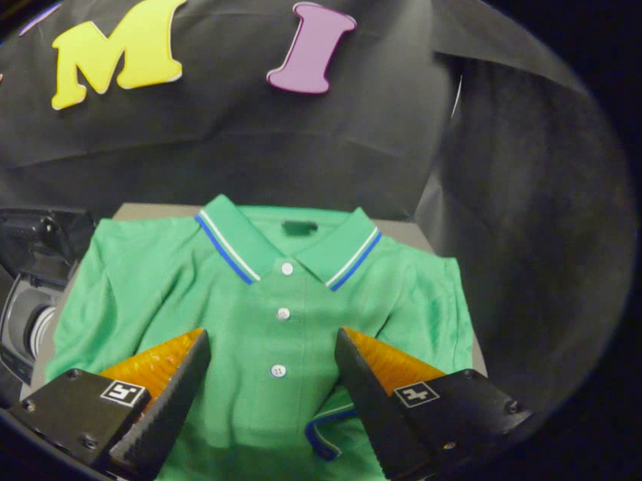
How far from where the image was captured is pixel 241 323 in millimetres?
147

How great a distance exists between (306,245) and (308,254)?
16 mm

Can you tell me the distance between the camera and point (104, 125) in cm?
32.5

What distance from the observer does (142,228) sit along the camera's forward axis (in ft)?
0.623

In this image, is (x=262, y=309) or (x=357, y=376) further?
(x=262, y=309)

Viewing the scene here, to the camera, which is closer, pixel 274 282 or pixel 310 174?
pixel 274 282

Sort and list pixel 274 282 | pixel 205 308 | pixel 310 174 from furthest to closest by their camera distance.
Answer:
pixel 310 174 → pixel 274 282 → pixel 205 308

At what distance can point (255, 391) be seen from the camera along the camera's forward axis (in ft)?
0.369

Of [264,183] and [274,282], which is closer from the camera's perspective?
[274,282]

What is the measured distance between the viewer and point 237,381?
0.377 feet

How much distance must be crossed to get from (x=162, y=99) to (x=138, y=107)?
60 mm

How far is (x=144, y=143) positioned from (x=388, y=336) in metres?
0.609

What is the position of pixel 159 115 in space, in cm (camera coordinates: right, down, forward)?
(-33.1, -31.3, 37.2)

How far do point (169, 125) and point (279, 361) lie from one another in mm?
548

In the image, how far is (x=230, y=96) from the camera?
394 millimetres

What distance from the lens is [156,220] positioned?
201 millimetres

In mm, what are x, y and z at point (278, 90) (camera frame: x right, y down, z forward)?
(-72, -357, 409)

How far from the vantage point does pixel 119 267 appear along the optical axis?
0.151m

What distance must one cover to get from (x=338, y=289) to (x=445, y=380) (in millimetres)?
122

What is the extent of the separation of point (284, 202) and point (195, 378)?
1.902 ft

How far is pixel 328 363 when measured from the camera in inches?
5.41

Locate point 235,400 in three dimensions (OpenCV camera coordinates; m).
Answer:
(-0.044, 0.107, 0.105)

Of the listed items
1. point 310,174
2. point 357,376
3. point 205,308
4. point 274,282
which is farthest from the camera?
point 310,174
